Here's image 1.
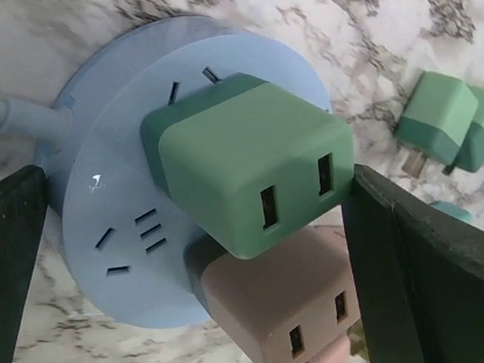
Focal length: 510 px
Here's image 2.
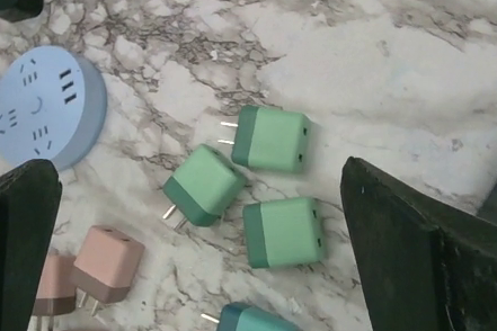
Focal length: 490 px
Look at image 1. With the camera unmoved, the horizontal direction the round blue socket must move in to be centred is right.
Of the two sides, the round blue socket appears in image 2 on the left.
